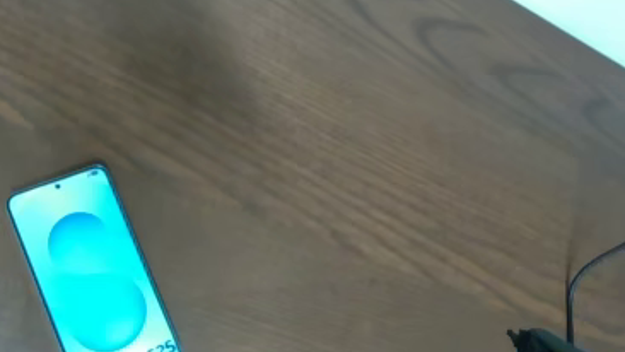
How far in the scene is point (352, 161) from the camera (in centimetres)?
49.0

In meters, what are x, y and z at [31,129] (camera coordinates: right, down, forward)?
(-0.193, -0.032, 0.361)

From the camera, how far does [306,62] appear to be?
0.49 metres

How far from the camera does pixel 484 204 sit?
55.6 centimetres

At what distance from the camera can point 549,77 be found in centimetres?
65.8

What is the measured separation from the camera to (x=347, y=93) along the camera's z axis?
50.6 cm

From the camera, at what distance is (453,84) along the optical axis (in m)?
0.58

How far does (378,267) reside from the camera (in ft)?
1.56

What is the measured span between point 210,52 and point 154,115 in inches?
2.99

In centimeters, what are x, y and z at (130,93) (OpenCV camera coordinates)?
(-13.7, -6.2, 40.3)

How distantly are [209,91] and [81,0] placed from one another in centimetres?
11.9

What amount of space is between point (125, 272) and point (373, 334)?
207 mm

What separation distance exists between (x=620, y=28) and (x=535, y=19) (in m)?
0.10

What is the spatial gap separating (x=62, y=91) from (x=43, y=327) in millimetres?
162

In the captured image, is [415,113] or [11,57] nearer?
[11,57]

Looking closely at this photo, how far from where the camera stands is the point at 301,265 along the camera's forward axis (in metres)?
0.44

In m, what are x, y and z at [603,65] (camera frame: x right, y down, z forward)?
(0.352, -0.135, 0.717)

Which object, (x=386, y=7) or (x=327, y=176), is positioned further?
(x=386, y=7)

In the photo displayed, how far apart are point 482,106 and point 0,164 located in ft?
1.50

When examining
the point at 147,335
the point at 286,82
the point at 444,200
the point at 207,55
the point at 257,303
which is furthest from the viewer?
the point at 444,200

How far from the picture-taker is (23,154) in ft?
1.16

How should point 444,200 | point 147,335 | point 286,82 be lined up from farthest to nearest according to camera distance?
point 444,200 > point 286,82 > point 147,335
